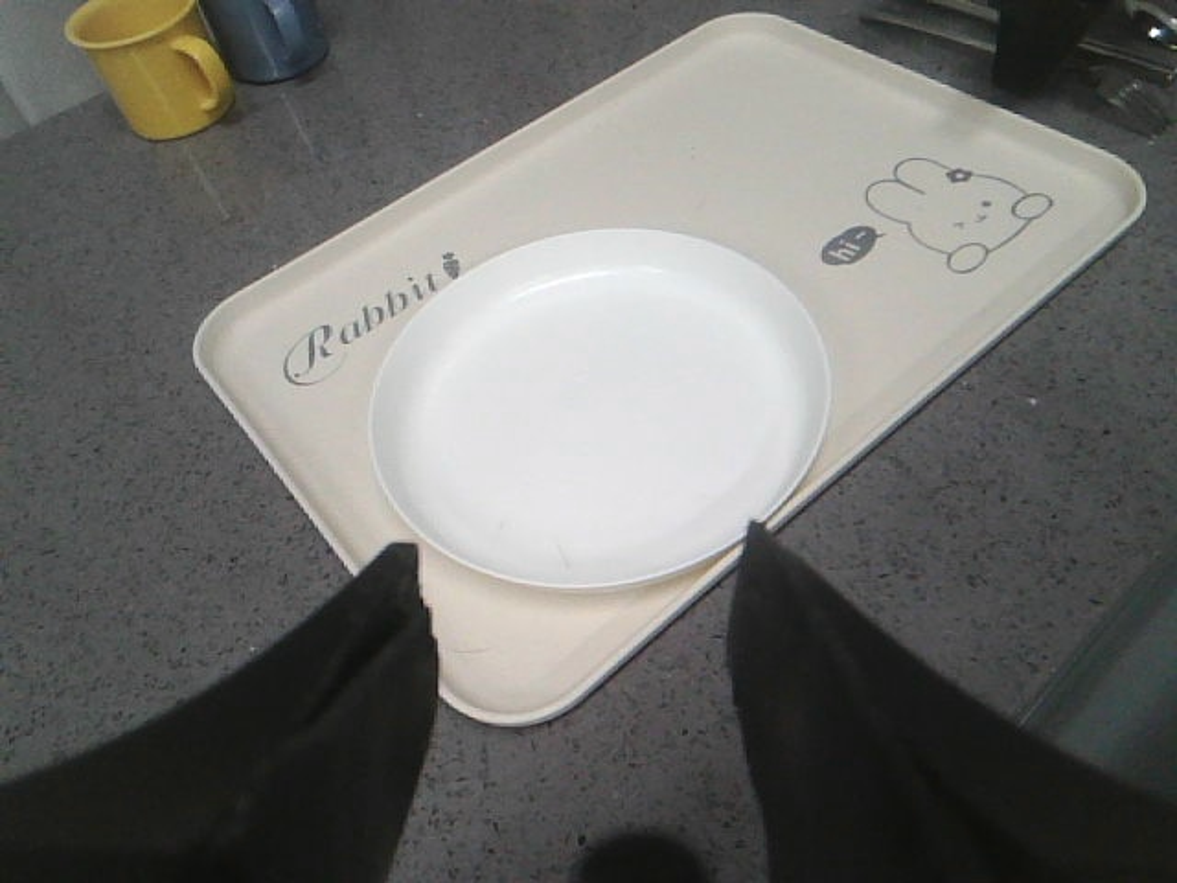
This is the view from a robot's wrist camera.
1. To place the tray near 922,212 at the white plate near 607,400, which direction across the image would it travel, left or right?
Left.
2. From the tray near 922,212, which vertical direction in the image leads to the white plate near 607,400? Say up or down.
Down.
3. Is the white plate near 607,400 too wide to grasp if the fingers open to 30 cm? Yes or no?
No.
